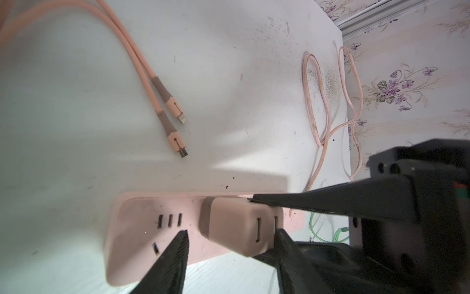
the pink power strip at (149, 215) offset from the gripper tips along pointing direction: 8 millimetres
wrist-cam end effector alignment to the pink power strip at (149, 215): 50 millimetres left and 7 millimetres up
